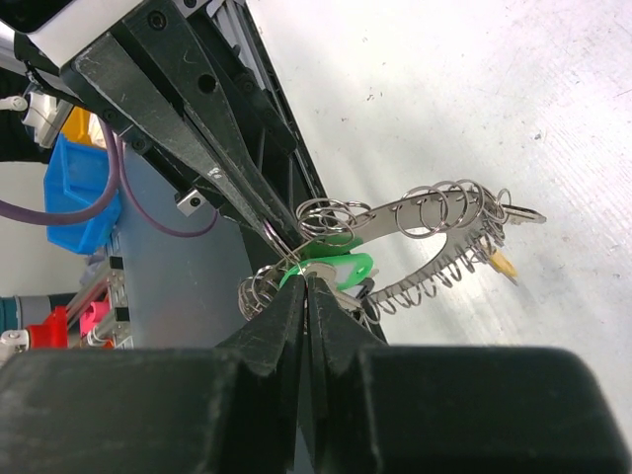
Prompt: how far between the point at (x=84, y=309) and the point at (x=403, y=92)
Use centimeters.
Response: Best guess: 89.4 centimeters.

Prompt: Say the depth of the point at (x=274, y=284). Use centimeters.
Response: It's 16.8 centimeters away.

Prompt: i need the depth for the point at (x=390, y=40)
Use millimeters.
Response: I'd estimate 462 millimeters.

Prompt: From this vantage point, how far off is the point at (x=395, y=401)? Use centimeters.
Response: It's 3.1 centimeters away.

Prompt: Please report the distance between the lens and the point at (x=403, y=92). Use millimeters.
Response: Depth: 440 millimeters.

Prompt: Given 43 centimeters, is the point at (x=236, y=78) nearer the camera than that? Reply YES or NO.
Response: YES

